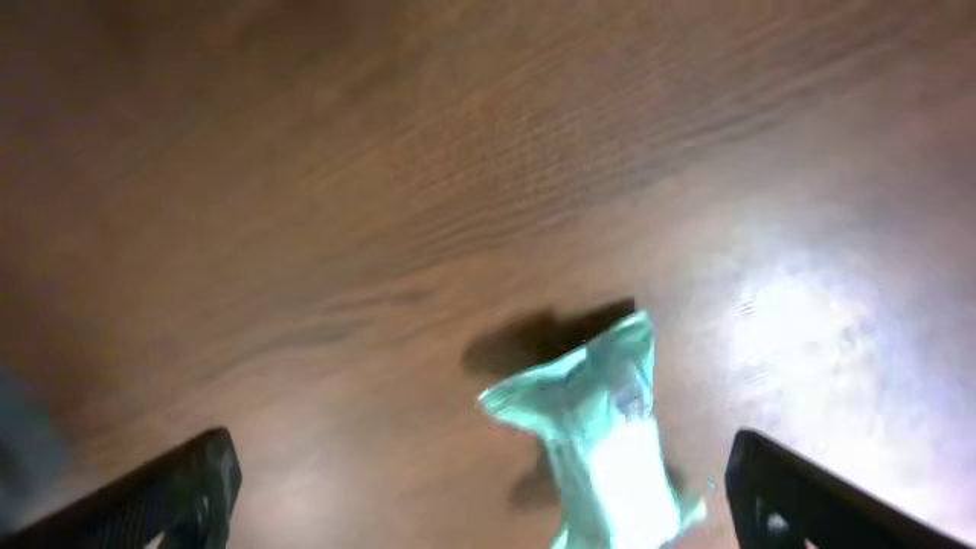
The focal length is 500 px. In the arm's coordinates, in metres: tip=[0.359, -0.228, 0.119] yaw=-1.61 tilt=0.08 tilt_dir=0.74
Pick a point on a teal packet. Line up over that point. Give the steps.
Teal packet: pixel (592, 435)
Where the gripper would land: (501, 245)
Error right in the picture ~ 0.040 m
Error up in the picture ~ -0.070 m
Picture right, in the arm's axes = (cos(yaw), sin(yaw)) = (cos(-1.61), sin(-1.61)) = (-0.039, -0.999)
Picture up, in the arm's axes = (-sin(yaw), cos(yaw)) = (0.999, -0.039)
Move = error right * picture right + error up * picture up = 0.040 * (-0.039, -0.999) + (-0.070) * (0.999, -0.039) = (-0.071, -0.037) m
Goal = tip + move = (0.359, -0.228) + (-0.071, -0.037) = (0.288, -0.265) m
Distance to move = sqrt((-0.071)**2 + (-0.037)**2) = 0.080 m
Lined up before the move (within 0.02 m)? 0.080 >= 0.02, so no
